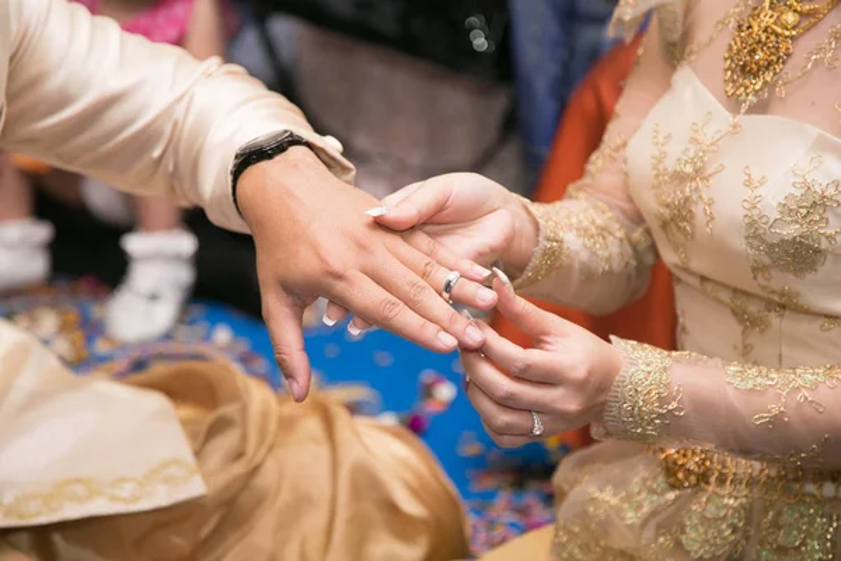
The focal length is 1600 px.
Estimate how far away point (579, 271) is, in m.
1.001
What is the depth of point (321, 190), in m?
0.912
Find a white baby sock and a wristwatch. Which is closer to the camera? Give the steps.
White baby sock: pixel (152, 285), depth ≈ 172.9 cm
Wristwatch: pixel (261, 154), depth ≈ 93.4 cm
Compare the depths: 93.4 < 172.9
Closer: wristwatch
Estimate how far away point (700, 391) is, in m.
0.882
